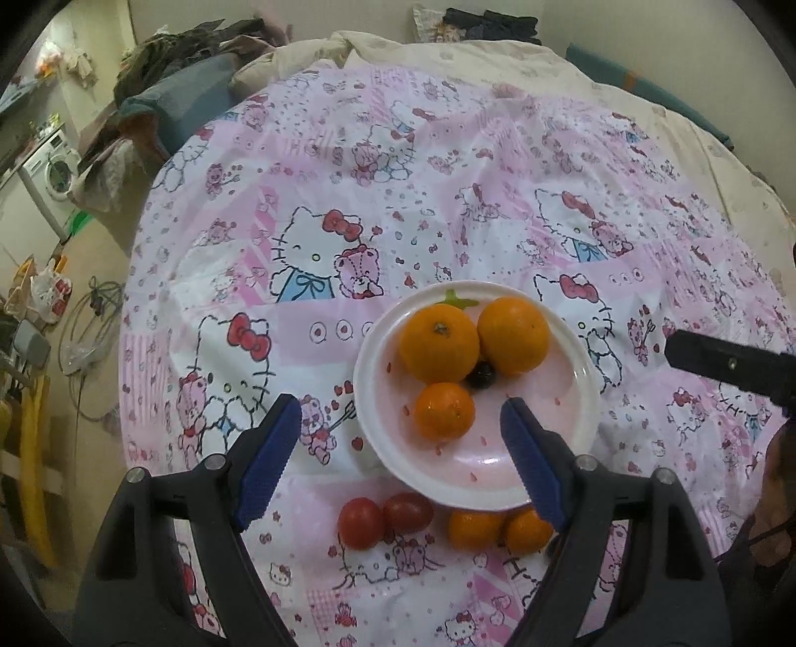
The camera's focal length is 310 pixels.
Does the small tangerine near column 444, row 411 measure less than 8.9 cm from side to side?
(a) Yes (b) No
a
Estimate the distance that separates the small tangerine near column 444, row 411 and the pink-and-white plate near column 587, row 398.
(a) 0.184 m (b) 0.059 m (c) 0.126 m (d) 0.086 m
c
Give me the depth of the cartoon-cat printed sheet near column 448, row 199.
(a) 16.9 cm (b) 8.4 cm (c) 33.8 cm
c
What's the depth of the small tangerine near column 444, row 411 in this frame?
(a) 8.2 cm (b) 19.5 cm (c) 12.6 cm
b
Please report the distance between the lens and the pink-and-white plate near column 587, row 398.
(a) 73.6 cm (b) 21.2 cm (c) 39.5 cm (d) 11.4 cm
b
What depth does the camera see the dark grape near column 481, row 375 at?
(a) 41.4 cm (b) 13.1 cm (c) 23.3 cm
c
